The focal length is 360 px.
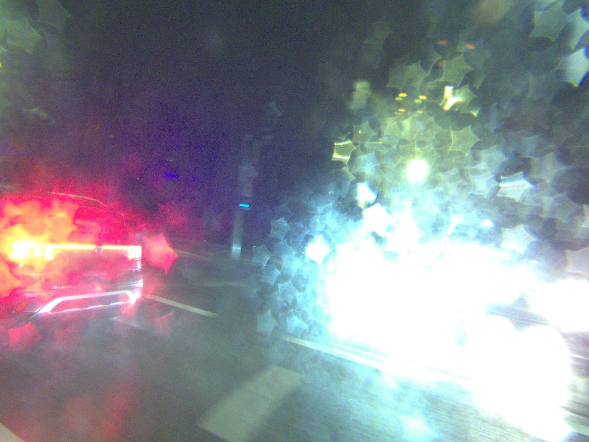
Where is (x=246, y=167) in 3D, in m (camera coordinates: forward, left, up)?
(16.57, 2.22, 2.36)

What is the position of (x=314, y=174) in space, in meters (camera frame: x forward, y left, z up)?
(79.21, -4.32, 9.67)

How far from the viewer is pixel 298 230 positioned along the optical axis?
74701mm

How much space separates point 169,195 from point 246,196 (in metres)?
58.3

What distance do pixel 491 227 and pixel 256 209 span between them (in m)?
52.7

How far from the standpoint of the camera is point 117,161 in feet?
83.2

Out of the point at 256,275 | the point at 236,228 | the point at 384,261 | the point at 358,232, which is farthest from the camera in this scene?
the point at 358,232

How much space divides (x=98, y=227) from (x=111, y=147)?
24878mm

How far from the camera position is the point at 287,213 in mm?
63109

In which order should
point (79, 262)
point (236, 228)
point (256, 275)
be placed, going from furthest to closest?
point (236, 228), point (256, 275), point (79, 262)

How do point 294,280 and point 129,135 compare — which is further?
point 129,135

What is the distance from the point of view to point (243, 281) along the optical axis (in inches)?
401

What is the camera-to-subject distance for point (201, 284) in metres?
8.50

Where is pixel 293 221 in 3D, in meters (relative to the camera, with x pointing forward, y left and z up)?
(66.82, 0.27, -0.10)

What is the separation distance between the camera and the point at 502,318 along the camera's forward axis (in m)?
12.2

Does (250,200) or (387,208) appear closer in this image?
(250,200)

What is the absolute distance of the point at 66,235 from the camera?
133 inches

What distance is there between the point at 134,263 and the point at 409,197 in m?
27.4

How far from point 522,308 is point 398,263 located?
8.43 meters

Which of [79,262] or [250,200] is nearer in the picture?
[79,262]

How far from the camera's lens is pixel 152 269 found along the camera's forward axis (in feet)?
13.5

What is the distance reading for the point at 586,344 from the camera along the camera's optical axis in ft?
28.5

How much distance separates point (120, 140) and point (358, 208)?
48.1m
